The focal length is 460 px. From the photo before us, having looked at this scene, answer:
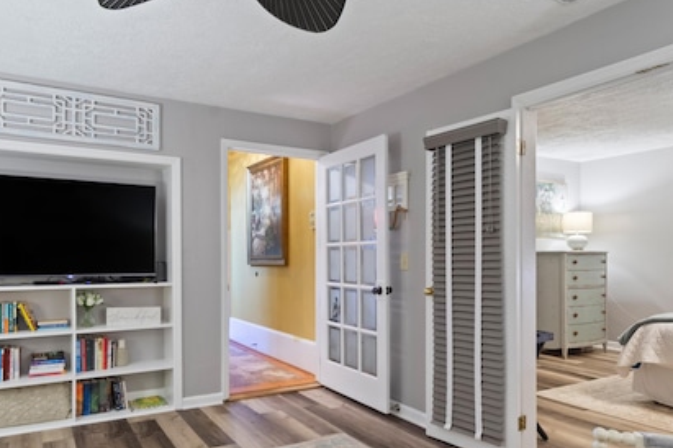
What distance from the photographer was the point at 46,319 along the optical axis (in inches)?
121

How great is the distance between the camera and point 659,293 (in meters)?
5.91

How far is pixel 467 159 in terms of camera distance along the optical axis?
9.87 feet

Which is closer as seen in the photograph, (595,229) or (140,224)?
(140,224)

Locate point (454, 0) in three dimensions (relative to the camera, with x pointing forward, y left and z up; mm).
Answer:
(2380, -536, 1052)

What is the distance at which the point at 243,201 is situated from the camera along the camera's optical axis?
5.99m

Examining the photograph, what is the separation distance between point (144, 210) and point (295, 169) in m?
1.96

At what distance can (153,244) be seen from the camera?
133 inches

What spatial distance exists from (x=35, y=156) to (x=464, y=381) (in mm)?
3273

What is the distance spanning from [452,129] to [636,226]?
14.0 ft

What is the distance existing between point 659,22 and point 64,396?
3.97 m

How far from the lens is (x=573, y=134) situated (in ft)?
17.3

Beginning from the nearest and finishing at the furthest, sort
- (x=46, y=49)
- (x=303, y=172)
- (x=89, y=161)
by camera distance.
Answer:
1. (x=46, y=49)
2. (x=89, y=161)
3. (x=303, y=172)

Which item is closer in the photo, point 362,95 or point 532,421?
point 532,421

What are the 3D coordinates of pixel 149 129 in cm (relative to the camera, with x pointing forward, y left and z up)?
(338, 143, 71)

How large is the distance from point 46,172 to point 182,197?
0.99 m

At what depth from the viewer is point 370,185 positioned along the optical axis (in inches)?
145

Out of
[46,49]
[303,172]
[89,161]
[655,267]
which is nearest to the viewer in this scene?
[46,49]

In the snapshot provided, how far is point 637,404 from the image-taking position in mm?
3929

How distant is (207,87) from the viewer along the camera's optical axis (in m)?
3.30

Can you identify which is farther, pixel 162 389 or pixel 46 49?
pixel 162 389

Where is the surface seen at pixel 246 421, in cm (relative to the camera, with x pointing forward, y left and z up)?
(315, 66, -142)

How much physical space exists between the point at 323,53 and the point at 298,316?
2834 mm
